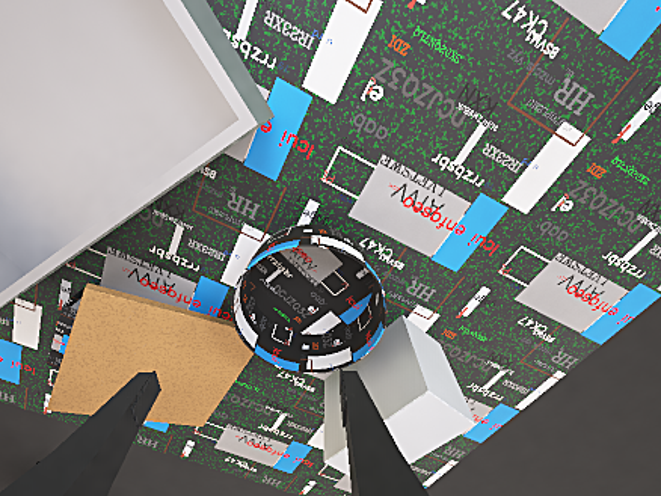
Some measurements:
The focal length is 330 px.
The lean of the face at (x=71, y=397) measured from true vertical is 73°.
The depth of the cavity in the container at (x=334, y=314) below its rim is 4.5cm.
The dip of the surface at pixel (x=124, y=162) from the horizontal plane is 0°.
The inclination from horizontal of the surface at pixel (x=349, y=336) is 85°.
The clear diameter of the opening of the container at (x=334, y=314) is 11.2cm.
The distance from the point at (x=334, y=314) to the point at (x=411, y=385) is 9.1cm.
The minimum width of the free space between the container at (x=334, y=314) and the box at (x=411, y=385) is 2.5cm.
